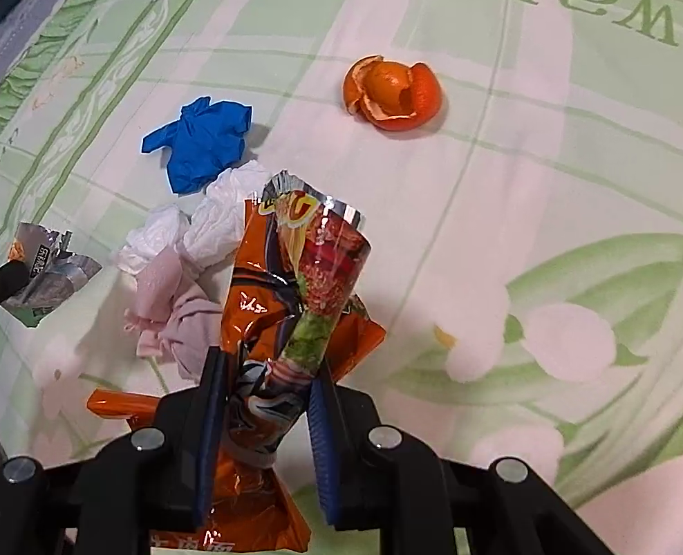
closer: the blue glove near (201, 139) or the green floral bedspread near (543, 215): the green floral bedspread
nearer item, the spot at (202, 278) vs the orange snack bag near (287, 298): the orange snack bag near (287, 298)
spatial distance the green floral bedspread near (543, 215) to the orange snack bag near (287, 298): 172 millimetres
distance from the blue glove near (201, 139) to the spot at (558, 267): 250 millimetres
